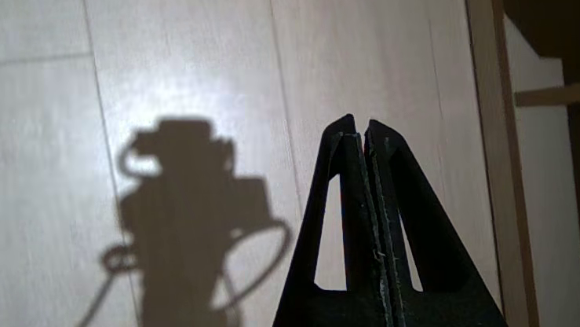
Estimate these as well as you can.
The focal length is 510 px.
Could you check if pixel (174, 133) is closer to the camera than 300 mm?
No
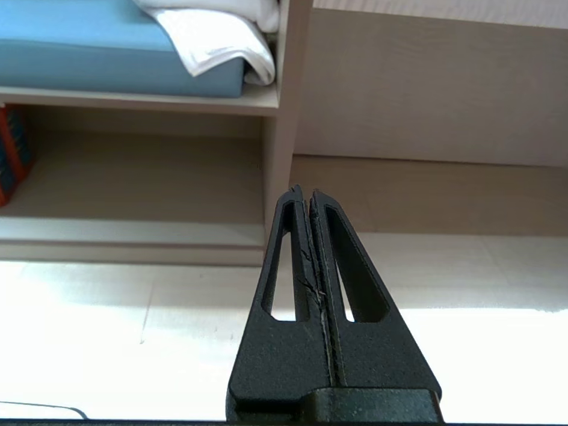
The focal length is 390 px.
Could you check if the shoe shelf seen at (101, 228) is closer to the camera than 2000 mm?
Yes
